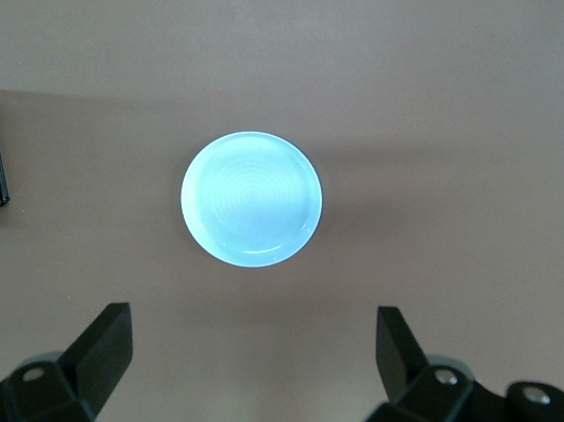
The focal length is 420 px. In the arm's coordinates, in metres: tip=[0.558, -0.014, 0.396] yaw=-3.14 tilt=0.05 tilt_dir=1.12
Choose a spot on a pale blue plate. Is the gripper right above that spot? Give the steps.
Pale blue plate: at (251, 200)
Going straight down, the gripper lands at: (281, 160)
Error right in the image ≈ -0.042 m
Error up in the image ≈ -0.054 m
Image right, in the arm's axes = (cos(yaw), sin(yaw)) = (cos(-3.14), sin(-3.14)) = (-1.000, -0.002)
Image up, in the arm's axes = (-sin(yaw), cos(yaw)) = (0.002, -1.000)
Move = error right * image right + error up * image up = -0.042 * (-1.000, -0.002) + (-0.054) * (0.002, -1.000) = (0.042, 0.054) m
Target = tip + move = (0.558, -0.014) + (0.042, 0.054) = (0.600, 0.040) m
Length of the move = sqrt(0.042^2 + 0.054^2) = 0.068 m
Lined up (within 0.02 m)? 0.068 >= 0.02, so no
